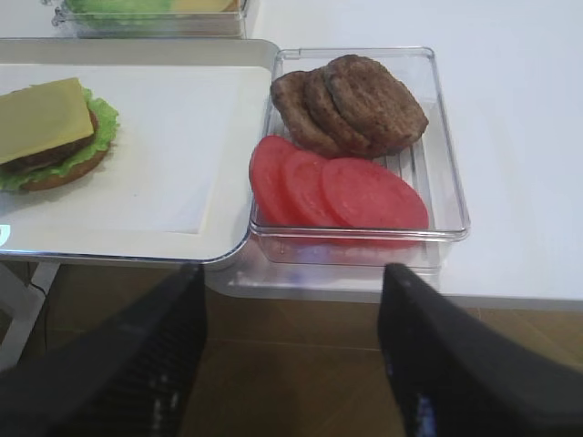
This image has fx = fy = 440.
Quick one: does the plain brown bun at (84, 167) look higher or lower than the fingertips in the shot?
higher
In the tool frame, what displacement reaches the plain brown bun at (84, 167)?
left by 171 mm, down by 39 mm, forward by 251 mm
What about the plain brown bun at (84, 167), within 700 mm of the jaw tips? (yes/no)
yes
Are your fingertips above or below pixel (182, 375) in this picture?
above
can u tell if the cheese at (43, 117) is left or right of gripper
left
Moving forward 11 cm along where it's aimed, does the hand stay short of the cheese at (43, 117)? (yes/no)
yes
